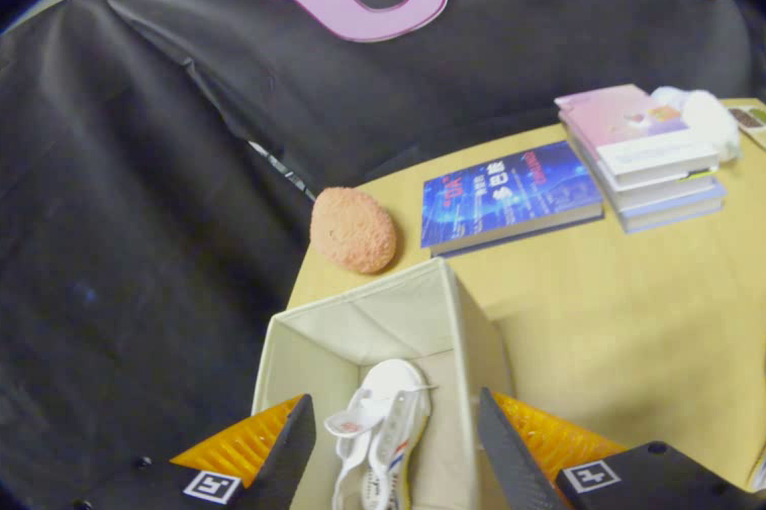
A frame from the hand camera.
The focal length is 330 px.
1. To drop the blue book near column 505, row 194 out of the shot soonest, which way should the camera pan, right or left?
left
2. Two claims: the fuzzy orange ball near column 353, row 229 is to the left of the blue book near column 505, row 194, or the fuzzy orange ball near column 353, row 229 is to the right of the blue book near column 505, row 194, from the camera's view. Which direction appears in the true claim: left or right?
left
